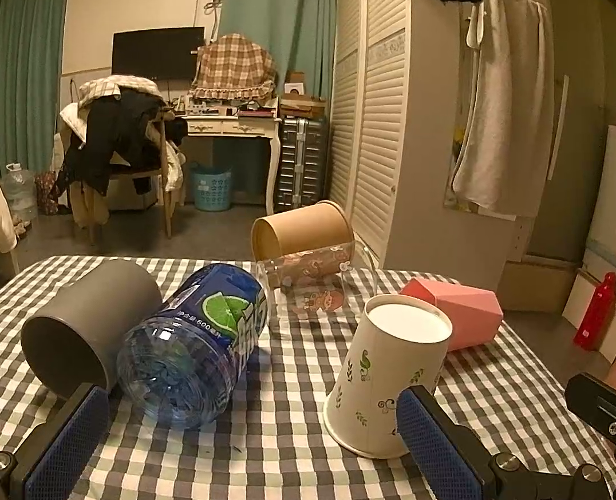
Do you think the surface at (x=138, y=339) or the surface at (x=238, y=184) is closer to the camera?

For the surface at (x=138, y=339) versus the surface at (x=238, y=184), closer to the camera is the surface at (x=138, y=339).

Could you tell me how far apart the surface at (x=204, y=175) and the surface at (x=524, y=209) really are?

The surface at (x=204, y=175) and the surface at (x=524, y=209) sit about 2.012 m from each other.

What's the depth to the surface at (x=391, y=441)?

The surface at (x=391, y=441) is at a depth of 0.180 m.

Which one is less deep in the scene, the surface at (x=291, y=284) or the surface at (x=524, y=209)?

The surface at (x=291, y=284) and the surface at (x=524, y=209) differ in depth, and the closer of them is the surface at (x=291, y=284).

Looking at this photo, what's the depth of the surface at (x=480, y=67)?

The surface at (x=480, y=67) sits 1.105 m from the camera.

